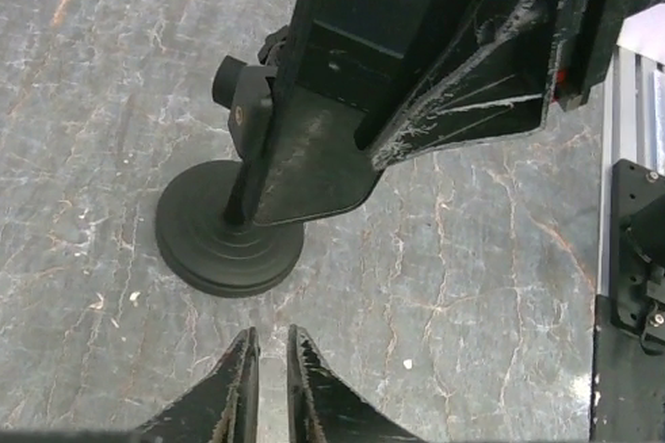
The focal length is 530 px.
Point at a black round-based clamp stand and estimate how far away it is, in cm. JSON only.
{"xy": [226, 259], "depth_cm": 37.9}
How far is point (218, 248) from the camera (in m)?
0.379
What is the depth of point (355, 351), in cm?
38.7
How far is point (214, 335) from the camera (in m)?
0.369
